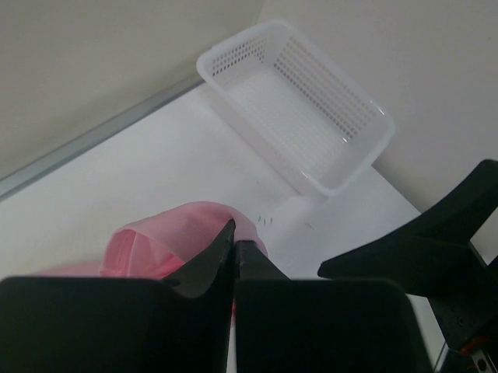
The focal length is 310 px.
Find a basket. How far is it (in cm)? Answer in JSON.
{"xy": [312, 117], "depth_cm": 69.3}
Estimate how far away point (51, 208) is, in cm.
46.6
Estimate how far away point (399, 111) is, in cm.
61.2
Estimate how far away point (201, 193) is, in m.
0.547
